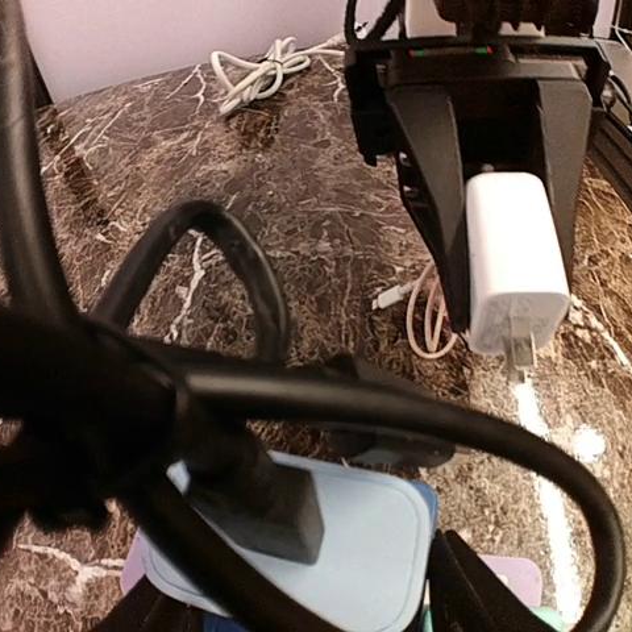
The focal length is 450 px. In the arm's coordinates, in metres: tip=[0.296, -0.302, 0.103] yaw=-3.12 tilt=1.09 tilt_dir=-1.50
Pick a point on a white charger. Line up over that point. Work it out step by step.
White charger: pixel (519, 279)
Spot straight below the gripper: (318, 557)
Offset right in the image ≈ 0.056 m
Offset up in the image ≈ 0.060 m
Image right, in the arm's axes = (cos(yaw), sin(yaw)) = (cos(-3.12), sin(-3.12)) = (-1.000, -0.022)
Image up, in the arm's axes = (-sin(yaw), cos(yaw)) = (0.022, -1.000)
Move = offset right × image right + offset up × image up = 0.056 × (-1.000, -0.022) + 0.060 × (0.022, -1.000) = (-0.055, -0.061) m
Goal = tip + move = (0.296, -0.302) + (-0.055, -0.061) = (0.241, -0.363) m
Distance to move = √((-0.055)² + (-0.061)²) = 0.082 m
Lined up already (within 0.02 m)? 0.082 ≥ 0.02, so no
